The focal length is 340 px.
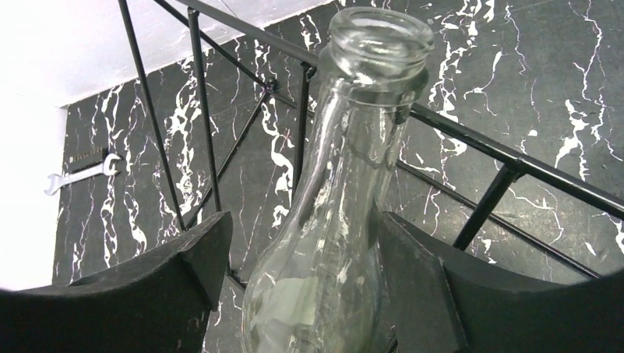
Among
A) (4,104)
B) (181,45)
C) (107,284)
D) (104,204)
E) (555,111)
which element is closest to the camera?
(107,284)

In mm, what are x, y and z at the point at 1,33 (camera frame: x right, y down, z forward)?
(-374, -172, 400)

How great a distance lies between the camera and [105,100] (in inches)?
20.26

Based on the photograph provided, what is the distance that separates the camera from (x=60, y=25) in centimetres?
39.0

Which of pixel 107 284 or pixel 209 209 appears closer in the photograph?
pixel 107 284

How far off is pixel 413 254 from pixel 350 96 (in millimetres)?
53

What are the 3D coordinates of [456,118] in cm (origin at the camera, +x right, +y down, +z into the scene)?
(12.9, -5.2, 30.2)

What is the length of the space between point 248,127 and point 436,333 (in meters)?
0.340

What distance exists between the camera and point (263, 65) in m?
0.402

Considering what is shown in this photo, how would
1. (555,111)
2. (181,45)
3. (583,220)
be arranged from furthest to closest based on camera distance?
(181,45) > (555,111) > (583,220)

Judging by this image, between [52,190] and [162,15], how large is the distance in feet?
1.123

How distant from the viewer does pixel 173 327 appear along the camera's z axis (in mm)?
86

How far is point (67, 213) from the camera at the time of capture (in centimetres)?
50.1

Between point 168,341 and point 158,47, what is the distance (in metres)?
0.443

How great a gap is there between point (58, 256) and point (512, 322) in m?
0.605

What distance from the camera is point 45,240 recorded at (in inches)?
20.31

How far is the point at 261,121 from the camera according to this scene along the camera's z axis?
387mm

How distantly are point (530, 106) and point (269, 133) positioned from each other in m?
0.250

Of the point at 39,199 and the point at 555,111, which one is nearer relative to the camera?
the point at 555,111

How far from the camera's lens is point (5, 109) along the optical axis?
513mm

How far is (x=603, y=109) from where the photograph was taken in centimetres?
25.9

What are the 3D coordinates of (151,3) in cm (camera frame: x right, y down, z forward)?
(-17.7, -19.1, 36.8)

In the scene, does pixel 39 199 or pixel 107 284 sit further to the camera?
pixel 39 199
